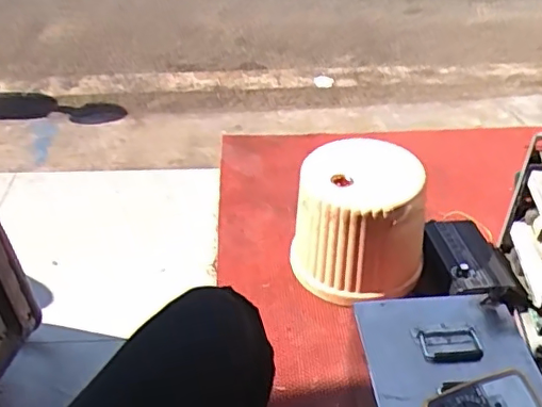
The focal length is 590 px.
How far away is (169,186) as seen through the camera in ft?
5.108

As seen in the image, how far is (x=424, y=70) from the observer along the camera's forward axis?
2.130 meters

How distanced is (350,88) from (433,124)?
0.358 m

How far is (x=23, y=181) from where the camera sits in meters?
1.598

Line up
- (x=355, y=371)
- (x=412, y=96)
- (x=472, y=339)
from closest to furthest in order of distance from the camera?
(x=472, y=339)
(x=355, y=371)
(x=412, y=96)

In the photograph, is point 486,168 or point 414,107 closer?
point 486,168

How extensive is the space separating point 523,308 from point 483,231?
21.3cm

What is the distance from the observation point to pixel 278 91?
6.779 ft

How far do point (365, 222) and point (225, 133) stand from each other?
2.767 feet

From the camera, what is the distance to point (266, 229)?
1.436m

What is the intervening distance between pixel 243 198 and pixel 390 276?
18.62 inches

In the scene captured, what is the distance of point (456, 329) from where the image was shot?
38.02 inches

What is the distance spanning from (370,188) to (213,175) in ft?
1.831

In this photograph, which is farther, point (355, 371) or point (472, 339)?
point (355, 371)

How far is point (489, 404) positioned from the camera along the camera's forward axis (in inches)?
31.91

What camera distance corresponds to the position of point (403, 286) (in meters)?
1.218

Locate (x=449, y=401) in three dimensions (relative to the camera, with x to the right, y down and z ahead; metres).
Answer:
(0.246, 0.271, 0.813)

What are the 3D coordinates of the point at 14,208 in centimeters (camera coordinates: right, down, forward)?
(-65.7, 1.2, 152.8)

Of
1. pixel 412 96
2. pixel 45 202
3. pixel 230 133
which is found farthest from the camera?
pixel 412 96

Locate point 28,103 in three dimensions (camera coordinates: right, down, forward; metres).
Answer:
(-0.869, -0.357, 2.137)

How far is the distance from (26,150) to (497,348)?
148.4 centimetres

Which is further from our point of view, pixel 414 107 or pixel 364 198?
pixel 414 107

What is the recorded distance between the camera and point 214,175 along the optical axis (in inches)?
62.58
